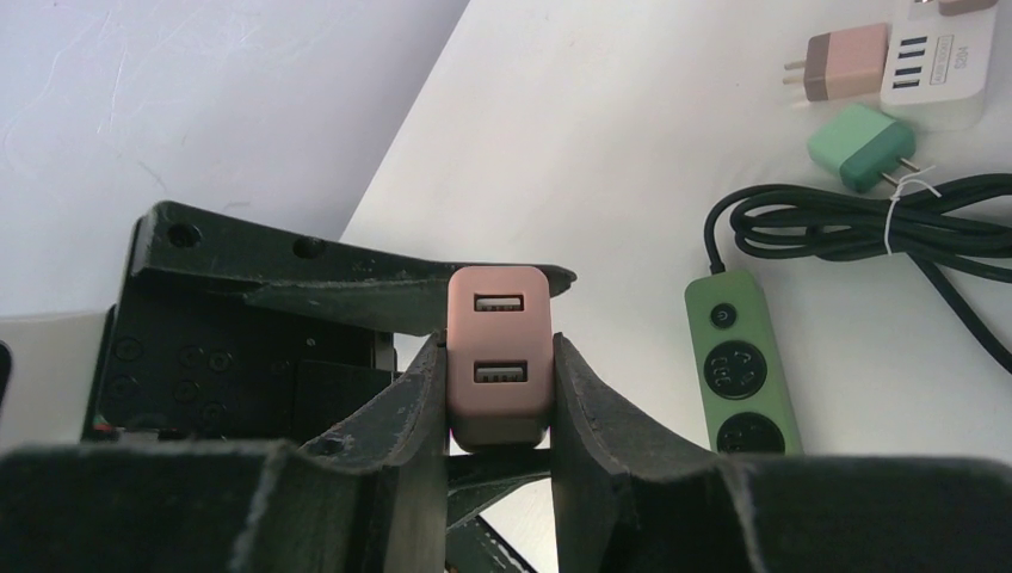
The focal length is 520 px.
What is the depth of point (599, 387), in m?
0.104
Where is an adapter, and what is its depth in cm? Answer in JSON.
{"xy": [943, 29], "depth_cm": 31.0}
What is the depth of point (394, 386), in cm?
10.1
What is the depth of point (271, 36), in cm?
62.0
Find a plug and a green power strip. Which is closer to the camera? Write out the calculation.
Plug: pixel (841, 65), depth ≈ 34.4 cm
Green power strip: pixel (742, 384), depth ≈ 30.8 cm
Comparison: 30.8 < 34.4
Closer to the camera: green power strip
